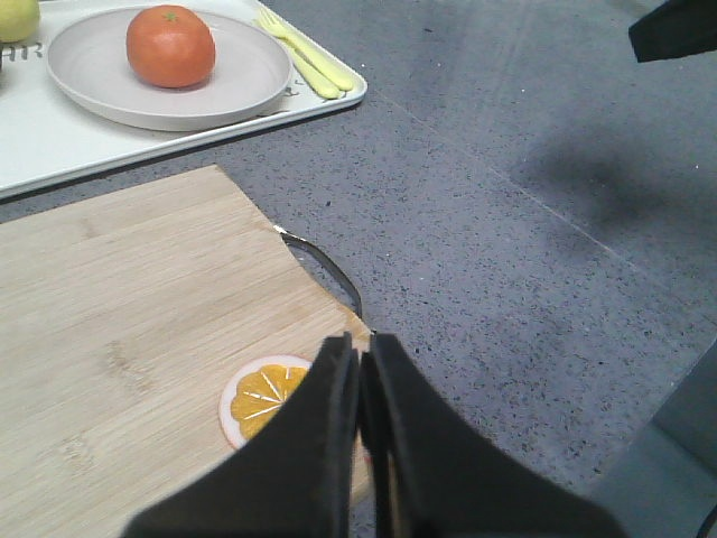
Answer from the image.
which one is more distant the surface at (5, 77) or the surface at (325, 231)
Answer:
The surface at (5, 77)
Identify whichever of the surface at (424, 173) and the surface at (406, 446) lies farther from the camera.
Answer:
The surface at (424, 173)
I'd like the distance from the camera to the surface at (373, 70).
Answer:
23 inches
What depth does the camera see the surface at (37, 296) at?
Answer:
11 inches
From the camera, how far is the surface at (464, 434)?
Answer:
3 inches
